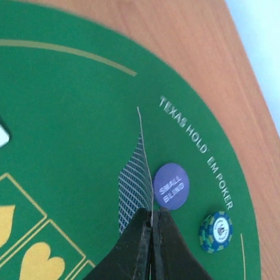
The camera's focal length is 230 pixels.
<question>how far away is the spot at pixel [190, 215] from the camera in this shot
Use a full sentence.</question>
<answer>The camera sees the spot at pixel [190, 215] at a depth of 24.5 centimeters.</answer>
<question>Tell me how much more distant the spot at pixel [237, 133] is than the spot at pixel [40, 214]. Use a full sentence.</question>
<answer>Subtracting the depth of the spot at pixel [40, 214] from that of the spot at pixel [237, 133] gives 14.6 centimeters.</answer>
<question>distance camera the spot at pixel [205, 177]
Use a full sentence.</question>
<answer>The image puts the spot at pixel [205, 177] at a depth of 26.6 centimeters.</answer>
